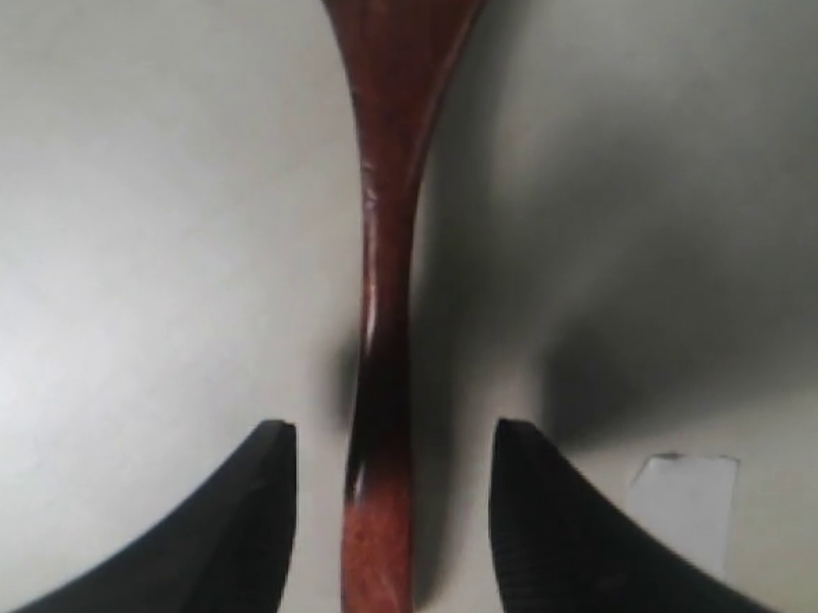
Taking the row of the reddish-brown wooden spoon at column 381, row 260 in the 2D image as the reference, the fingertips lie below it.
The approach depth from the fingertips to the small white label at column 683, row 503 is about 0.9 centimetres.
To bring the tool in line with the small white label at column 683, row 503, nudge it right.
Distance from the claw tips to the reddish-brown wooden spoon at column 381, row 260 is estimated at 3.8 centimetres.
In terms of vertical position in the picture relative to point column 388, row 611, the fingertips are further up.
